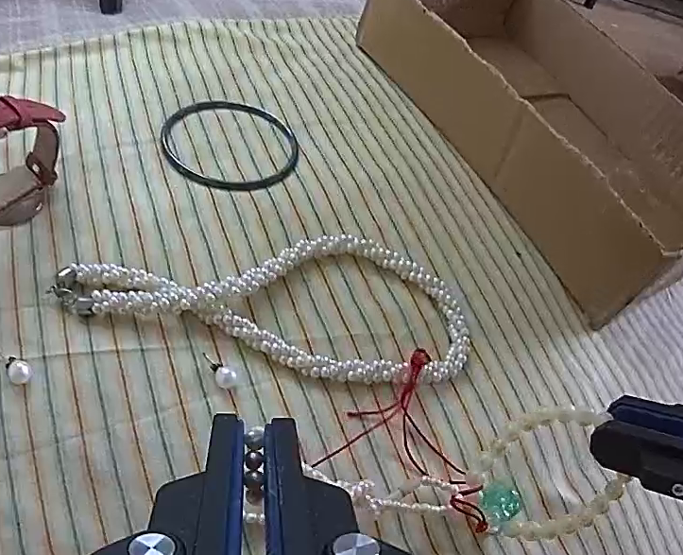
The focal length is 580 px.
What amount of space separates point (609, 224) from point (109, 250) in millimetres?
225

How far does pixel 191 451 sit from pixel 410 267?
12.7cm

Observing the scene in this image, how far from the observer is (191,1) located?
1.215ft

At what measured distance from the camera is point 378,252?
10.38 inches

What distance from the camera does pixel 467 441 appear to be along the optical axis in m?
0.227

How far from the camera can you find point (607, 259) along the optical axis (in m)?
0.262

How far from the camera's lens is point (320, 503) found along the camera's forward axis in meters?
0.091

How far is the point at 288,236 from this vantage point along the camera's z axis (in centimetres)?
26.0

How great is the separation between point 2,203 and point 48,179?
0.025 meters

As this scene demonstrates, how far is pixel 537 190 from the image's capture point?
28.8 cm

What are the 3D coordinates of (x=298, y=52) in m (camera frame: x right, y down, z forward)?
(-0.024, -0.145, 0.356)

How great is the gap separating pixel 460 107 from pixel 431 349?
146mm

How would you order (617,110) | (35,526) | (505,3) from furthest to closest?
(505,3) → (617,110) → (35,526)

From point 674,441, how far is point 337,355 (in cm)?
13.3

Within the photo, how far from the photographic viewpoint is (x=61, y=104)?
0.274 metres

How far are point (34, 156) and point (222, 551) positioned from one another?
0.735 ft

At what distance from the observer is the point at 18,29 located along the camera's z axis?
310 mm

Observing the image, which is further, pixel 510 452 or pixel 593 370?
pixel 593 370

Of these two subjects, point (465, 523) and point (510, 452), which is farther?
point (510, 452)

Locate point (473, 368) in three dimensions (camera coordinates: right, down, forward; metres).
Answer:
(0.058, 0.039, 0.248)

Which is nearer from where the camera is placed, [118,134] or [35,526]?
[35,526]

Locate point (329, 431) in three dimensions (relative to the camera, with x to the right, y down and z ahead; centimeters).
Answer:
(-0.4, 5.7, 21.1)

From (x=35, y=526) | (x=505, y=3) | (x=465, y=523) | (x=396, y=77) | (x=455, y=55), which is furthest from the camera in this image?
(x=505, y=3)
